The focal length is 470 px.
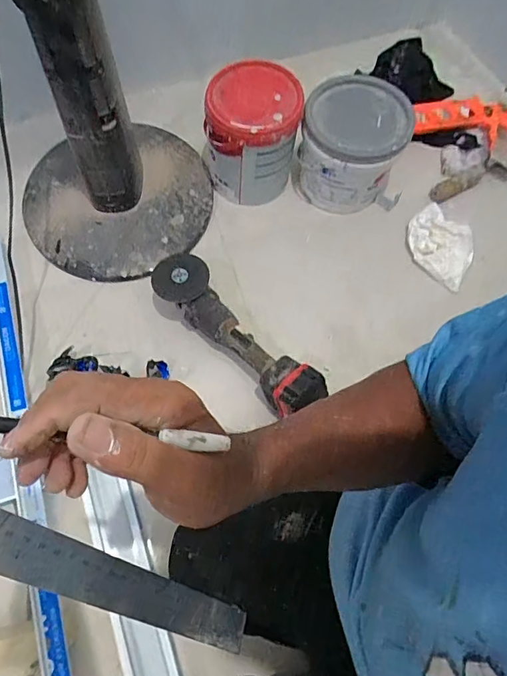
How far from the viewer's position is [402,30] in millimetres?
1148

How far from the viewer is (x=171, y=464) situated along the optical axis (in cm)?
23.5

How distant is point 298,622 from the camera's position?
56.1 centimetres

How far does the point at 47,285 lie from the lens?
0.889 meters

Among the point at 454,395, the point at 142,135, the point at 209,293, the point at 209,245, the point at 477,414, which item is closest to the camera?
the point at 477,414

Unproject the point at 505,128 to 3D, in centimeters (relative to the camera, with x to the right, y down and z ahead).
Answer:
(53.3, -44.3, 105.0)

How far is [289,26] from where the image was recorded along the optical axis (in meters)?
0.998

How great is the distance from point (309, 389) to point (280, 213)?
1.293 ft

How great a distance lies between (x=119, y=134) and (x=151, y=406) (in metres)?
0.695

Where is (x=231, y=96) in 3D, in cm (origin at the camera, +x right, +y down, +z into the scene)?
(-4.1, -42.5, 84.8)

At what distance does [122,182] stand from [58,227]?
0.168 m

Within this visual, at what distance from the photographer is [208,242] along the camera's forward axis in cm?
94.9

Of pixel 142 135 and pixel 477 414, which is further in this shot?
pixel 142 135

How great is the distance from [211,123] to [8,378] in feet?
1.884

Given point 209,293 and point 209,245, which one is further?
point 209,245

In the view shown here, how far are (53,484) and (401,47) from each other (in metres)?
1.102

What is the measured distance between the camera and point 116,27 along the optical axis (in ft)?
3.621

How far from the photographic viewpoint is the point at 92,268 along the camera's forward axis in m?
0.910

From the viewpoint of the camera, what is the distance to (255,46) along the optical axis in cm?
106.4

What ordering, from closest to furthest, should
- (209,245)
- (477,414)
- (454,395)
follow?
(477,414), (454,395), (209,245)

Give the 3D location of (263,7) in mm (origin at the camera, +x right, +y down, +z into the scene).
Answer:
(17, -620, 913)

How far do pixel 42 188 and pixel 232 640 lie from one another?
91.4cm

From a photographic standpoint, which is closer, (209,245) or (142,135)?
(209,245)
